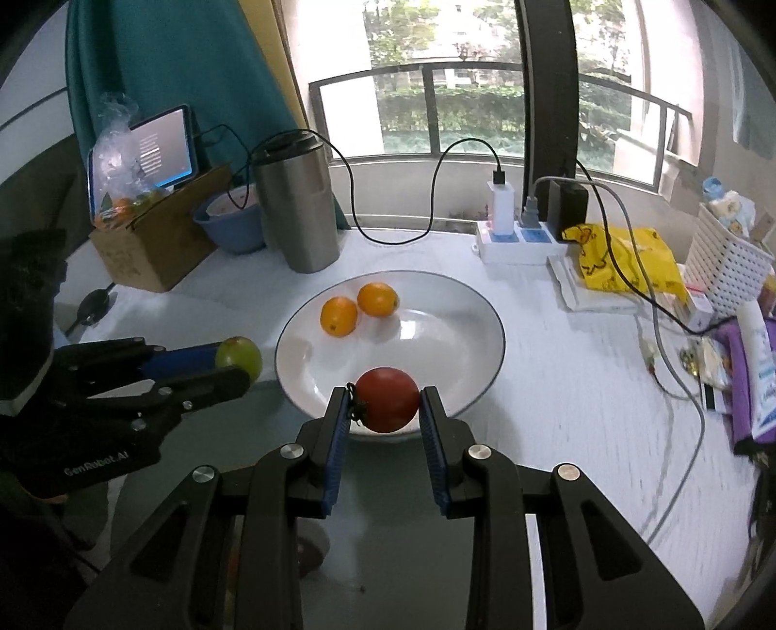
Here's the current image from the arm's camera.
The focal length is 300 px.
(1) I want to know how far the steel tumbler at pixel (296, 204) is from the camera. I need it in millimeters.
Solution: 307 mm.
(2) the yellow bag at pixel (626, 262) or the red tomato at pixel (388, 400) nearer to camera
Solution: The red tomato.
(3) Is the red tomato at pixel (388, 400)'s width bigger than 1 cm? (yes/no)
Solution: Yes.
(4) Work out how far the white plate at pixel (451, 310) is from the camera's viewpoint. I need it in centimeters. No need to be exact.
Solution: 26 cm.
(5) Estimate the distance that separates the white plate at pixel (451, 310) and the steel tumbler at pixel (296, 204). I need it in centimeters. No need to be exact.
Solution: 20 cm.
